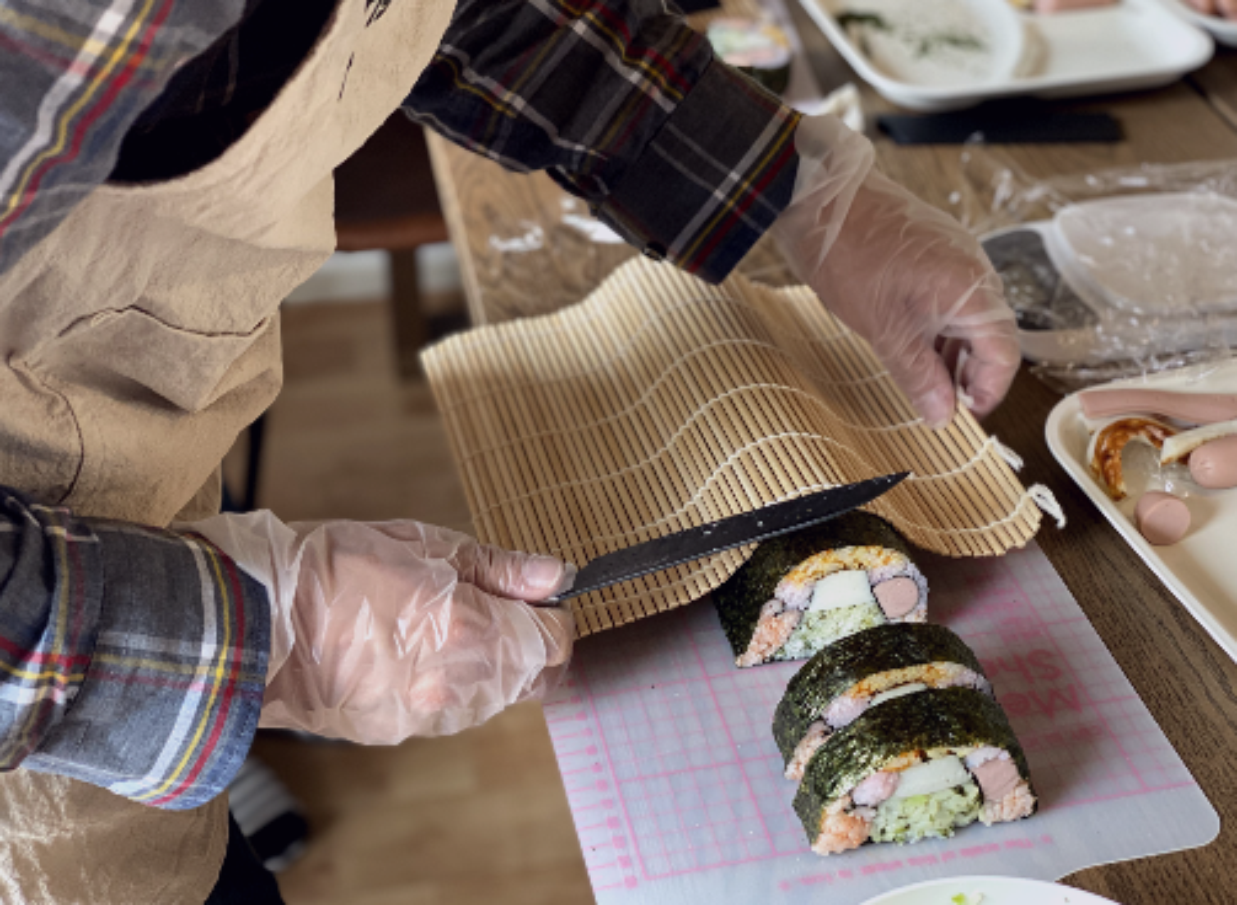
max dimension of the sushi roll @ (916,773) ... 3in
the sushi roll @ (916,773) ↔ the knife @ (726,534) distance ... 5in
